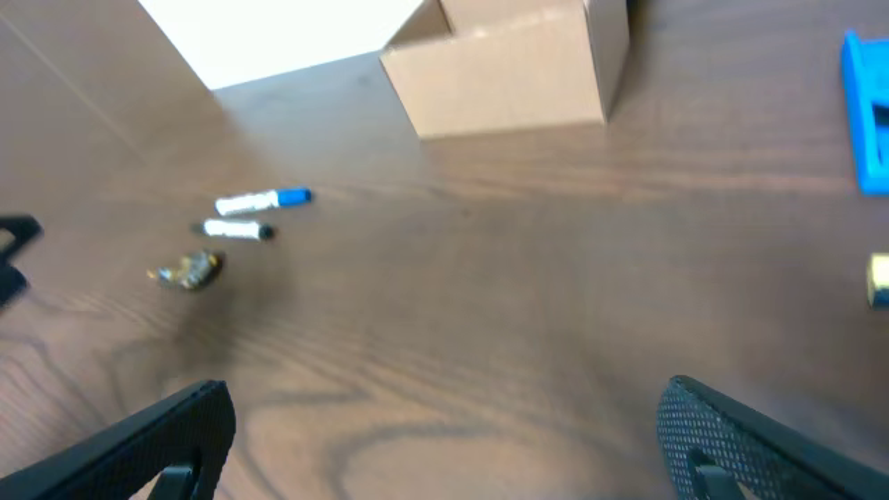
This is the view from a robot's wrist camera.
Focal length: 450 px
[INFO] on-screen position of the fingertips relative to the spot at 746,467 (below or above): above
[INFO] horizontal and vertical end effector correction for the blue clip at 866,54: 26.4 cm right / 6.5 cm up
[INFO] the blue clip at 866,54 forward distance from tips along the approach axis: 23.5 cm
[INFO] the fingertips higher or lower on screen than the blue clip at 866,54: lower
